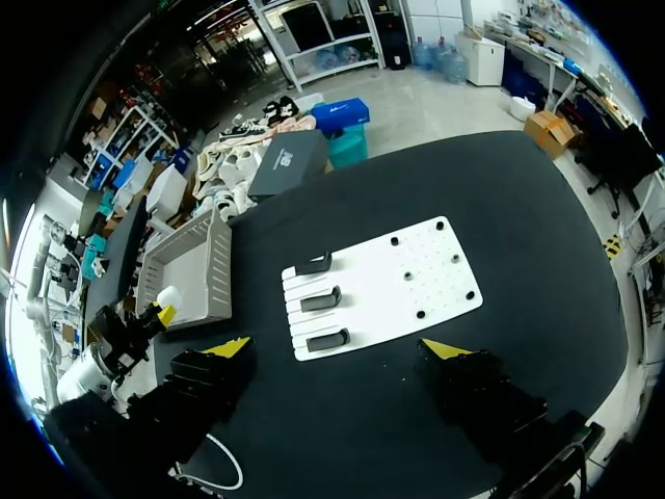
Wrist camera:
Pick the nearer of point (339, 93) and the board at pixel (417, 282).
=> The board at pixel (417, 282).
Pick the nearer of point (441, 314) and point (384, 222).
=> Point (441, 314).
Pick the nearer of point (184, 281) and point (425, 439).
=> Point (425, 439).
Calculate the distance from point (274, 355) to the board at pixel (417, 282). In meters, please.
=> 0.260 metres.
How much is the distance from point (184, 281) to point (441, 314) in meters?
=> 0.586 metres.
